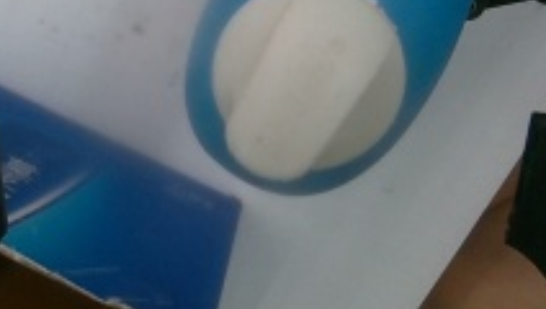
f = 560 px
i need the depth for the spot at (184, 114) 37.8 centimeters
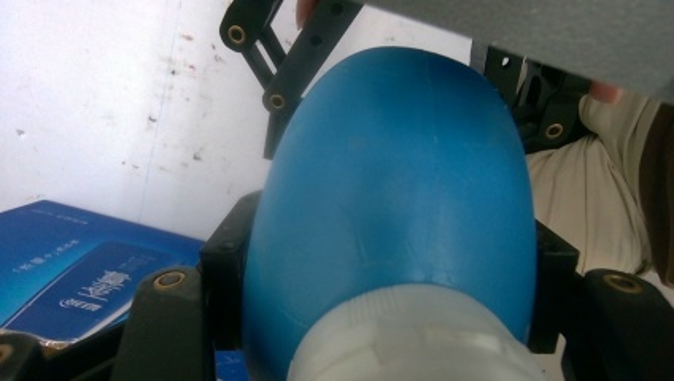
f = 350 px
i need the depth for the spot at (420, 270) 6.1 centimeters
